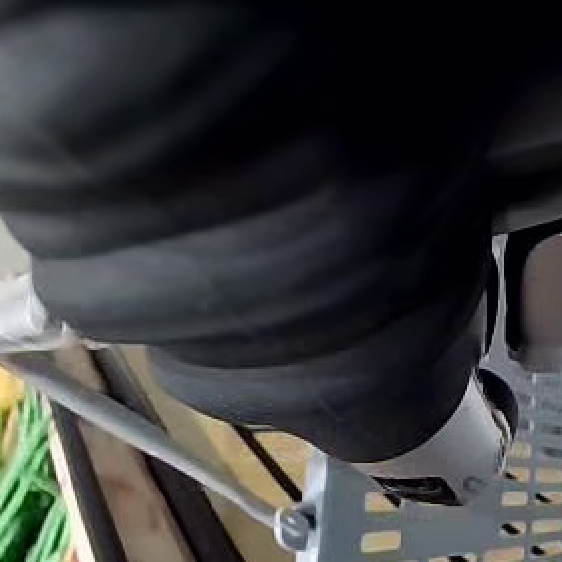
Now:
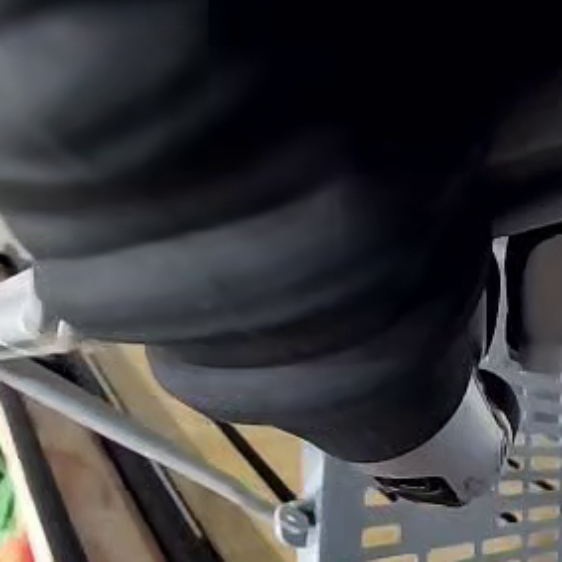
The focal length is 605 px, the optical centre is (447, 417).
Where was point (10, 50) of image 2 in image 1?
on the gripper
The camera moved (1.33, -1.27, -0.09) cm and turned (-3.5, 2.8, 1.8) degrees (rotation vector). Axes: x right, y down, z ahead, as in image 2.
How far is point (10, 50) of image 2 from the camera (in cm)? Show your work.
Same point in image 1: it moves with the camera, so can't triangulate
Depth by eye ≈ 4.0 cm
